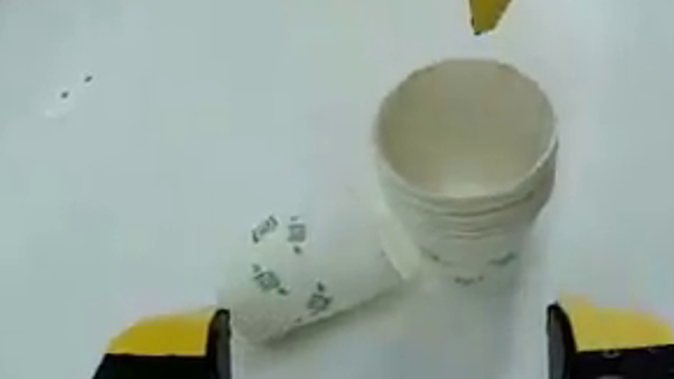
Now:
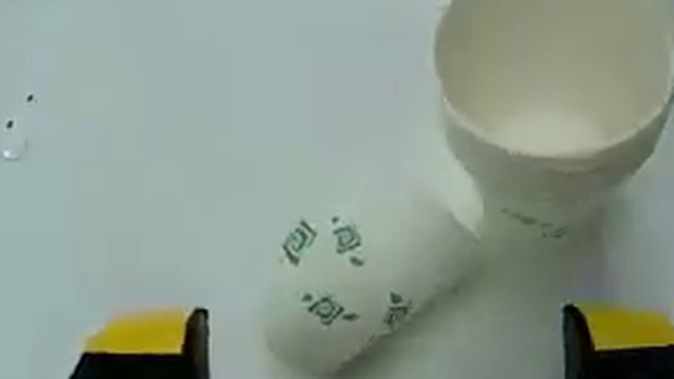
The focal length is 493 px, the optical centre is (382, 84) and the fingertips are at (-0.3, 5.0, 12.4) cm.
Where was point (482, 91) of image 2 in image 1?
[414, 156]
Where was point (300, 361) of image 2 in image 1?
[237, 319]
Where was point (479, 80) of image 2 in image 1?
[414, 148]
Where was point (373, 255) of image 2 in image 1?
[311, 249]
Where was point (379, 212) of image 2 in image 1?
[326, 218]
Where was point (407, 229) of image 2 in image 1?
[342, 238]
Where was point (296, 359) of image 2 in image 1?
[234, 316]
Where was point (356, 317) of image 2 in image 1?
[287, 293]
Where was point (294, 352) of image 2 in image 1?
[234, 309]
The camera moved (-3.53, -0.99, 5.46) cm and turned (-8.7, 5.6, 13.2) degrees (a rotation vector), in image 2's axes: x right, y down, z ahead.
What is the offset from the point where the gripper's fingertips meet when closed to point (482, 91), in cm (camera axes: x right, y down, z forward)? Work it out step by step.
In image 1: (414, 156)
Lens distortion: small
Without the rotation = (414, 156) rotated by (8.7, -5.6, -13.2) degrees = (373, 78)
Shift in x = 373 - 482 = -109 px
Pixels from centre = 373 - 382 = -9 px
Depth = (focal length × move right - pixels from centre × move ahead) / shift = (493 × (-3.53) - (-9) × 5.46) / (-109) = (-1740.29 - (-49.14)) / (-109) = -1691.15 / (-109) = 15.5 cm
Right of the camera = (x - centre x) × depth / focal length = (482 - 382) × 15.5 / 493 = 3.1 cm
Down from the camera = (y - centre y) × depth / focal length = (91 - 84) × 15.5 / 493 = 0.2 cm
From the fingertips = (right, down, depth) - fingertips = (3.1, 0.2, 15.5) - (-0.3, 5.0, 12.4) = (3.4, -4.8, 3.1) cm
Between the fingers? no
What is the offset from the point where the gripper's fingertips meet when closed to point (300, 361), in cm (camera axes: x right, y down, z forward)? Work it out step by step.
In image 1: (237, 319)
Lens distortion: significant, but it mostly cancels in the depth
Without the rotation = (237, 319) rotated by (8.7, -5.6, -13.2) degrees = (242, 269)
Shift in y = 269 - 361 = -92 px
Pixels from centre = 269 - 84 = 185 px
Depth = (focal length × move down - pixels from centre × move ahead) / shift = (493 × (-0.99) - 185 × 5.46) / (-92) = (-488.07 - 1010.1) / (-92) = -1498.17 / (-92) = 16.3 cm
Right of the camera ≈ -3.1 cm
Down from the camera ≈ 10.4 cm
From the fingertips = (right, down, depth) - fingertips = (-3.1, 10.4, 16.3) - (-0.3, 5.0, 12.4) = (-2.8, 5.4, 3.9) cm
Between the fingers? no
